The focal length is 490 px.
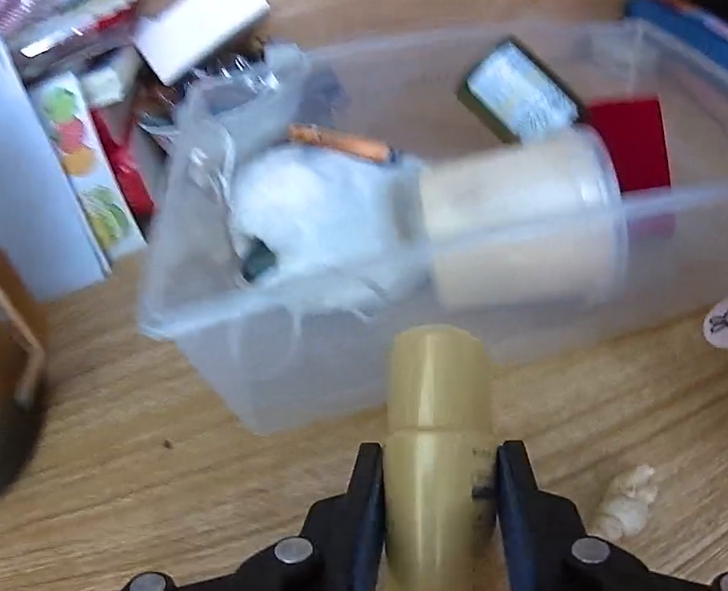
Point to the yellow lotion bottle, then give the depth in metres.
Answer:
(440, 537), 0.093 metres

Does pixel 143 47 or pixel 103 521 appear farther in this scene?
pixel 143 47

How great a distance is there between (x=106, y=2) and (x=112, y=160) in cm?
8.4

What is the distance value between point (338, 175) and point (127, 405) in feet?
0.426

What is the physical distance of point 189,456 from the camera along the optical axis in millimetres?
171

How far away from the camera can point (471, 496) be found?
0.318 ft

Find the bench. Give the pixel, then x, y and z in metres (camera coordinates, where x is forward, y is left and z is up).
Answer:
[166, 537], at (0.150, 0.074, -0.083)

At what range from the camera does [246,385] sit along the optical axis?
0.144 meters

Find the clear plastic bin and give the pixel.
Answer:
(726, 201)

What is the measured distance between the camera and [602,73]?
0.819ft

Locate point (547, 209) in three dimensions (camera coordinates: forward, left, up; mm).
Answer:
(147, -58, 28)

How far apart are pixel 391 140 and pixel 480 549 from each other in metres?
0.224

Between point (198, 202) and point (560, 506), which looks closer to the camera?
point (560, 506)

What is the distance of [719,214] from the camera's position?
0.126 m

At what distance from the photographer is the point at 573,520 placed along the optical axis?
81 millimetres

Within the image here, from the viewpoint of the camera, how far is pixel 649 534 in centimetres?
12.4

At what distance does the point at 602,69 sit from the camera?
0.810 ft

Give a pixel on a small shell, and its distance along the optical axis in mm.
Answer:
[629, 503], 122 mm

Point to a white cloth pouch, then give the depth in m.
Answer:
[309,217], 0.177 m

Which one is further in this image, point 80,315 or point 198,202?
point 80,315

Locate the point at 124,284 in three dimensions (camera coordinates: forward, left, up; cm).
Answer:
(24.4, 13.0, 0.8)

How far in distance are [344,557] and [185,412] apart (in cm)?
12.6
